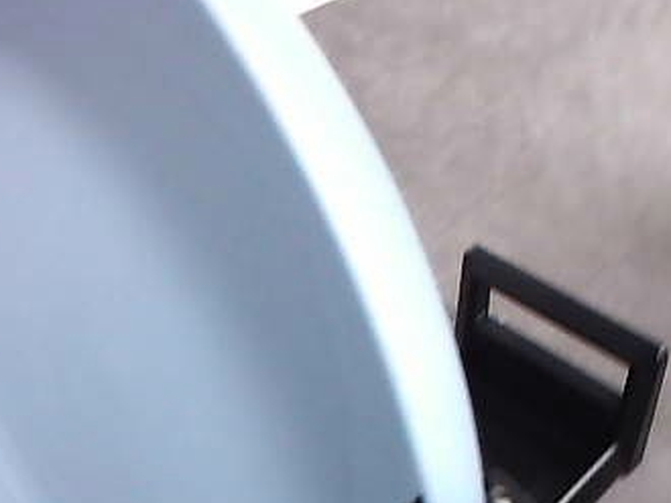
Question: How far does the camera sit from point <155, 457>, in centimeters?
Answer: 17.9 cm from the camera.

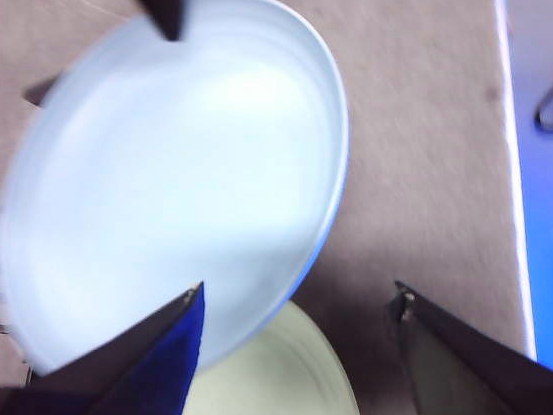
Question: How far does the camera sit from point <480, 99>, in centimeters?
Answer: 26.7 cm from the camera.

